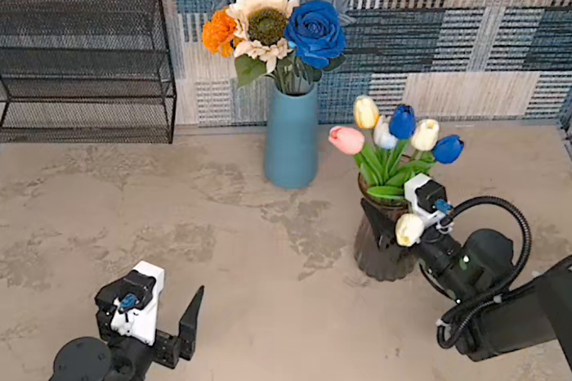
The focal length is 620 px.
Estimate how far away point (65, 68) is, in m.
1.154
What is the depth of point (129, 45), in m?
1.130
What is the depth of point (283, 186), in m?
1.148
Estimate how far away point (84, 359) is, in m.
0.615
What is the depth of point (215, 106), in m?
1.240
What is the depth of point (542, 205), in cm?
112.6
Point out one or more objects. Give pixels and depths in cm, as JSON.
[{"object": "deep blue rose", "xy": [319, 31], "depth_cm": 70.6}, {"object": "cream sunflower", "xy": [262, 25], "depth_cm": 78.0}, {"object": "black wire mesh shelf", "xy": [60, 51], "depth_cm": 113.0}]
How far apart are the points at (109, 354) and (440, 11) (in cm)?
83.0
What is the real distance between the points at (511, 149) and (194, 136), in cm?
62.9
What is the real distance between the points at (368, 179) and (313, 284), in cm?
24.5
